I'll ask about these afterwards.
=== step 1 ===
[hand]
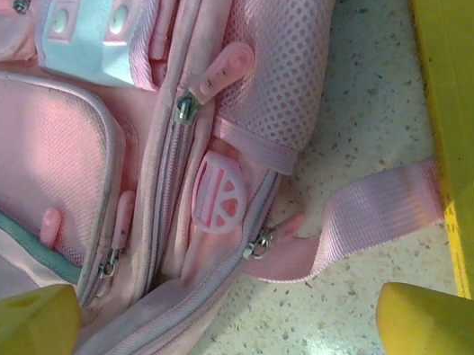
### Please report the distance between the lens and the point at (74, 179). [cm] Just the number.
18.9

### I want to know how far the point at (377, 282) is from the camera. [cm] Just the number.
16.0

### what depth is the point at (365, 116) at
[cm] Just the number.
16.4

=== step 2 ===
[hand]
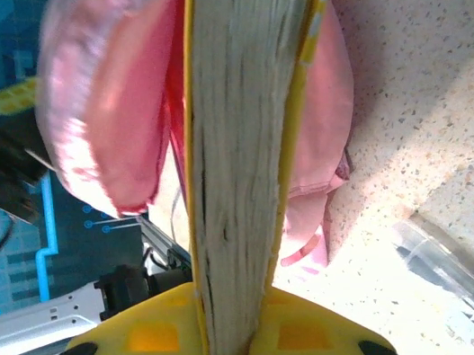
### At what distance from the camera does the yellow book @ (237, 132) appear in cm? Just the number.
5.9

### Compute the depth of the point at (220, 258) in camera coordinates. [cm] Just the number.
6.3

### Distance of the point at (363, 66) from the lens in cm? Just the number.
26.1

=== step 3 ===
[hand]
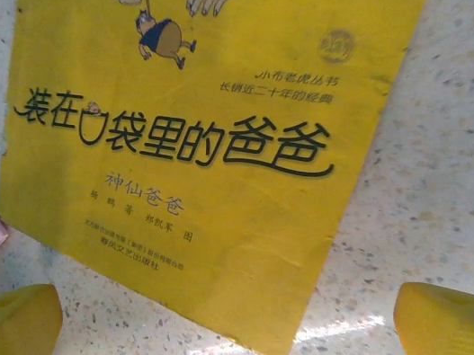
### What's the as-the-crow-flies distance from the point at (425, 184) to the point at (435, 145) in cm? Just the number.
1.3

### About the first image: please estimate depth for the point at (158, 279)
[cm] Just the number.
18.2

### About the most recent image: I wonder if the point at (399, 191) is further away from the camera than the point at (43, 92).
no

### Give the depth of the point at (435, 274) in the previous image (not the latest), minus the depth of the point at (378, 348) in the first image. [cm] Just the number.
5.6

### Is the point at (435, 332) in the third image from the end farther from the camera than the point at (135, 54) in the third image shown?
no

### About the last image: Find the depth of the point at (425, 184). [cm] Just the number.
11.6

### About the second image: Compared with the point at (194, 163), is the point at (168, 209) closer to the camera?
no

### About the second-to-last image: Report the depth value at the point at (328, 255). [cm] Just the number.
31.4

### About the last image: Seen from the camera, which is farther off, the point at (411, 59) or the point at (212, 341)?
point at (212, 341)

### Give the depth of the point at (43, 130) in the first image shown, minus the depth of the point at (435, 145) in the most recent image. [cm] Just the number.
9.2

